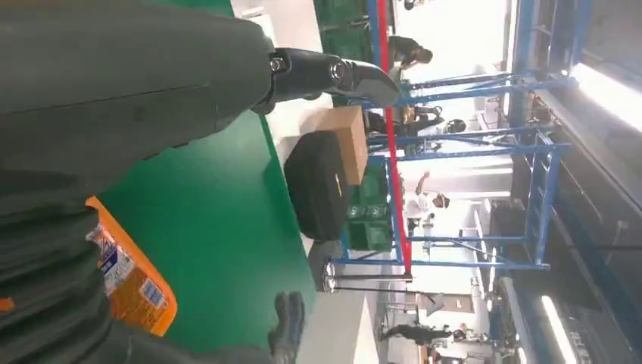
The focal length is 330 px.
[request] What's the z-distance of pixel <146, 166> from the camera? Tell me briefly.
[reply] Roughly 1.4 ft.
[request] What's the z-distance of pixel <373, 58> from the camera? Tell me briefly.
[reply] 7.8 ft, roughly.
[request] Estimate the real-world distance between pixel <146, 166> and pixel <373, 58>. Tell me briefly.
[reply] My estimate is 7.3 ft.
